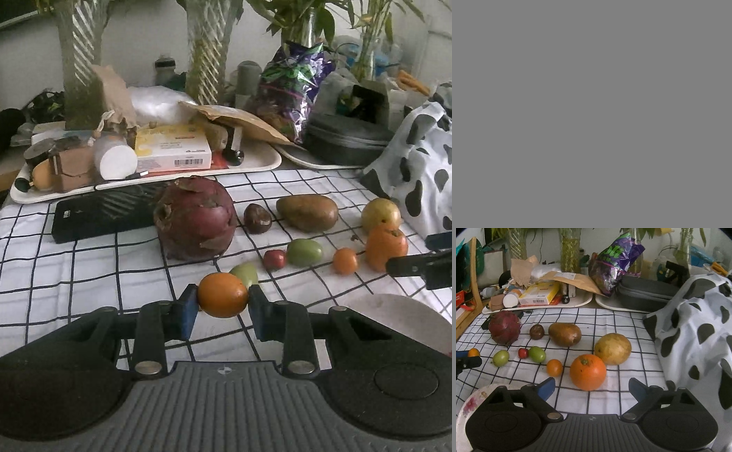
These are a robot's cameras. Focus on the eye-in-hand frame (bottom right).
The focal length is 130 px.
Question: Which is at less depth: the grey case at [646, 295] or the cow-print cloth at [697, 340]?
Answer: cow-print cloth

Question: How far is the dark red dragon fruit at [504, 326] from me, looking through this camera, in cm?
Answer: 20.9

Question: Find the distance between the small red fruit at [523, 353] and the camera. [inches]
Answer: 8.6

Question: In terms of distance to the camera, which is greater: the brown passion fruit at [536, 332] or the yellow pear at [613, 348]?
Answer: brown passion fruit

